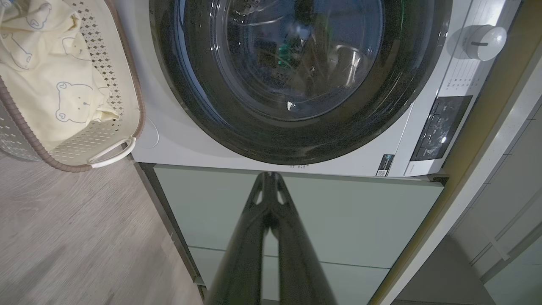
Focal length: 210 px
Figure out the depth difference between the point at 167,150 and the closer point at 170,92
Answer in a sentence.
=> Behind the point at 170,92, at a greater camera distance, sits the point at 167,150, by 9.7 centimeters.
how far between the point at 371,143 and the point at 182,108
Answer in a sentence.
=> The Euclidean distance from the point at 371,143 to the point at 182,108 measures 43.5 centimeters.
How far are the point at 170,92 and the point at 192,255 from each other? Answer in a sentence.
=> The distance of the point at 170,92 from the point at 192,255 is about 71.4 centimeters.
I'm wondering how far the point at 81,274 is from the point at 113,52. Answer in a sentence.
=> The point at 113,52 and the point at 81,274 are 52.2 centimeters apart.
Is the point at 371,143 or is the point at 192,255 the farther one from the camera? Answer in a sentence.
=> Seen from the camera, of the point at 371,143 and the point at 192,255 the further one is the point at 192,255.
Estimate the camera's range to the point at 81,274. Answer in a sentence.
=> From the lens, the point at 81,274 is about 47.1 centimeters away.
